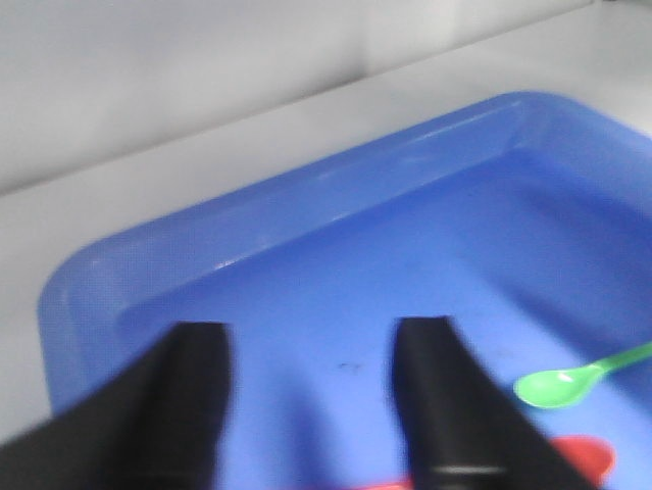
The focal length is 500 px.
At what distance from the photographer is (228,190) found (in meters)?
0.32

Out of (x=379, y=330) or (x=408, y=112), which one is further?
(x=408, y=112)

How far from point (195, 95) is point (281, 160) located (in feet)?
0.30

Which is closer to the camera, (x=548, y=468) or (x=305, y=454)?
(x=548, y=468)

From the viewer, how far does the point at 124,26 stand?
32.4cm

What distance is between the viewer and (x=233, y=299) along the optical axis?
253 millimetres

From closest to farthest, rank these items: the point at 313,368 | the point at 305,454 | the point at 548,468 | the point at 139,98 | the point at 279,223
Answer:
the point at 548,468 → the point at 305,454 → the point at 313,368 → the point at 279,223 → the point at 139,98

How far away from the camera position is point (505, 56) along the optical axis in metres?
0.44

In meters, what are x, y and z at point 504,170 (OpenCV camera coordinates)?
(0.111, -0.046, 0.314)

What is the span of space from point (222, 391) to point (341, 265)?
0.17 m

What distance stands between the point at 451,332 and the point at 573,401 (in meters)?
0.13

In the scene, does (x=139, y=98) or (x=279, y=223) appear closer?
(x=279, y=223)

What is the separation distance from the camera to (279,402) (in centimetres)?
21.2

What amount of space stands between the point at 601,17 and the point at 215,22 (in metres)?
0.38

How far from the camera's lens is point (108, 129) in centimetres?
35.8

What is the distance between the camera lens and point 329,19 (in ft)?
1.29

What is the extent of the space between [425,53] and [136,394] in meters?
0.45

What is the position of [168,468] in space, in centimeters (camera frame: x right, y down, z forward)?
(-2.1, 3.0, 7.0)

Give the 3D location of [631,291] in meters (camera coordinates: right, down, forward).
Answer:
(0.143, 0.022, 0.242)

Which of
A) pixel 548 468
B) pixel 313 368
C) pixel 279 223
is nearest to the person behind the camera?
pixel 548 468

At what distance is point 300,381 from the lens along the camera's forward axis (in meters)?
0.22

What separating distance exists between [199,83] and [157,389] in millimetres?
330

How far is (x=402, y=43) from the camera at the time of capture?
442 mm
